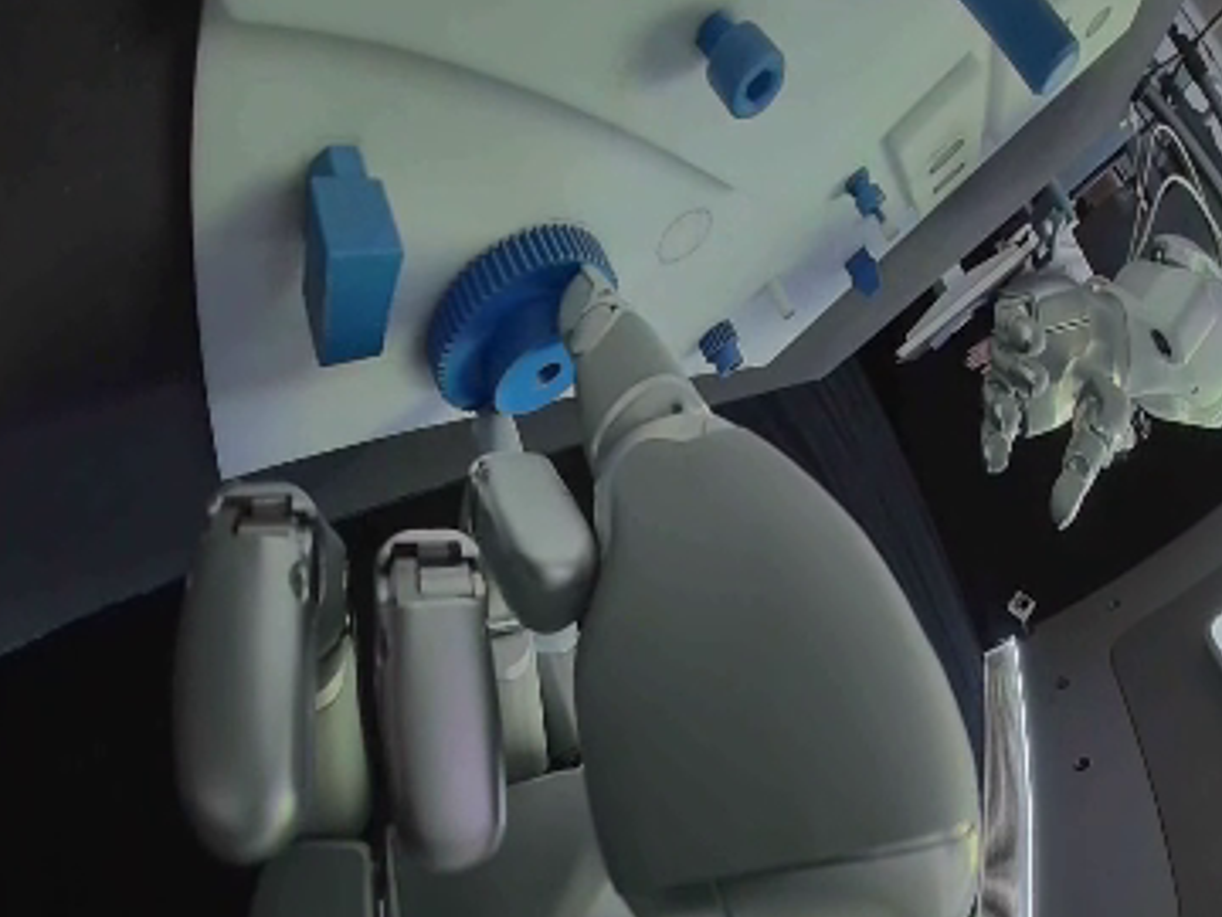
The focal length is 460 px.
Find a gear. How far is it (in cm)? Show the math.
Location: (521, 317)
Edges: (477, 412), (551, 226)
Size in the image = sqrt((551 - 477)^2 + (412 - 226)^2) = 200 px
True size: about 5.2 cm
Distance from the camera = focal length * true size / size in the image = 460 * 5.2 / 200 = 12.0 cm
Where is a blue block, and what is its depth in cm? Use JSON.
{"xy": [351, 249], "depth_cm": 5.6}
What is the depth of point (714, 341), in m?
0.237
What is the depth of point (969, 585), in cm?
234.0
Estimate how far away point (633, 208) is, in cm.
12.3
